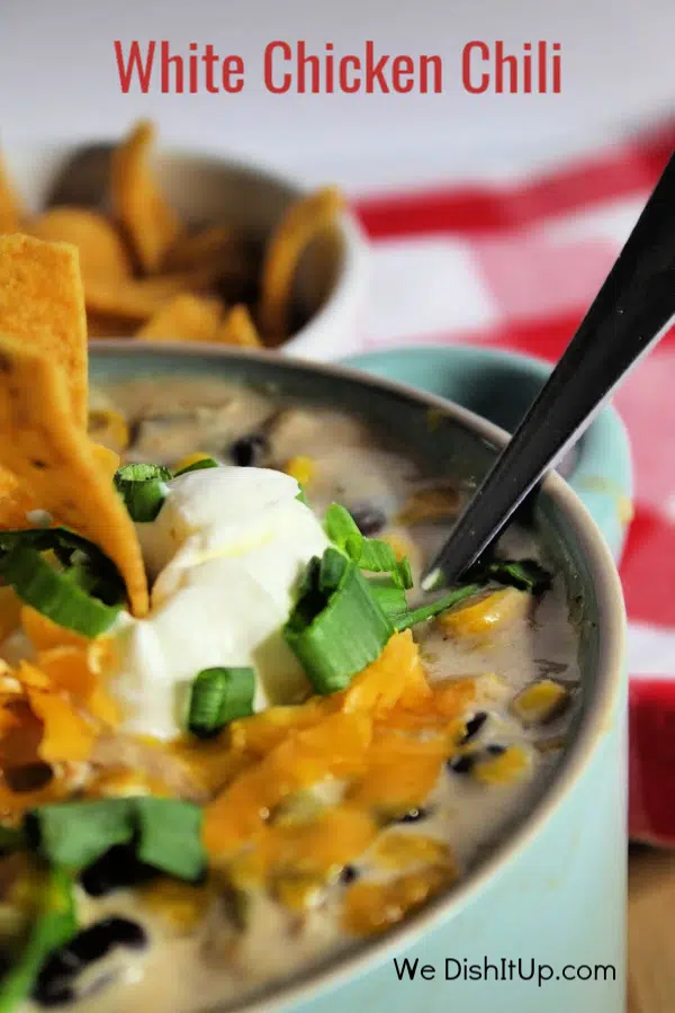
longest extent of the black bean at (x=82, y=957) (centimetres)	1.4
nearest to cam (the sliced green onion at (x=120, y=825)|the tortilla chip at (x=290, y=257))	sliced green onion
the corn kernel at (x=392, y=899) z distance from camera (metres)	0.222
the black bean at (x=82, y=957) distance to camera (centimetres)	22.0
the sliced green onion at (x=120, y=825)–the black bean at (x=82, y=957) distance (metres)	0.015
